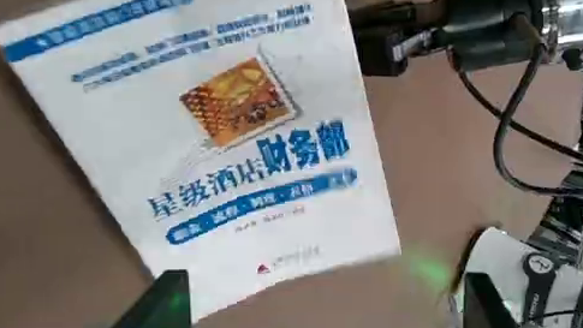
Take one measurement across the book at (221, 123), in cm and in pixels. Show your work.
True span ≈ 16.3 cm
Opposite edges: (81, 170), (361, 78)
Apparent span = √((361 − 81)² + (170 − 78)²) = 295 px
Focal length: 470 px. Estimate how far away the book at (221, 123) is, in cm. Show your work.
Distance from the camera = focal length × true span / apparent span = 470 × 16.3 / 295 = 26.0 cm
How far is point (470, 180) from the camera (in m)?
0.75
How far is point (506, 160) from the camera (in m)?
0.88
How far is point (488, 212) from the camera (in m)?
0.86
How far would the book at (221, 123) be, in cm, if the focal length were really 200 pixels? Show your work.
Distance from the camera = focal length × true span / apparent span = 200 × 16.3 / 295 = 11.1 cm
